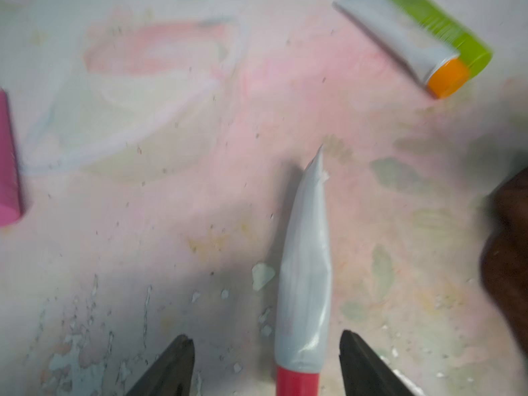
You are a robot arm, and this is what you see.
Pushing the red cap near (x=294, y=384) to the green tube moves it, in depth from the camera, farther
For the orange cap near (x=451, y=76) versus the red cap near (x=294, y=384) in the camera frame, the vertical direction is up.
Compared with the jaws, the orange cap near (x=451, y=76) is further to the right in the image.
To line up with the gripper, the green tube should be shifted sideways, as seen in the image, to the left.
Which way the red cap near (x=294, y=384) moves to reach the green tube, left or right in the image: right.
Compared with the orange cap near (x=451, y=76), the red cap near (x=294, y=384) is, in distance from the camera, closer.
The green tube is the target; the vertical direction the red cap near (x=294, y=384) needs to travel in the image is up.
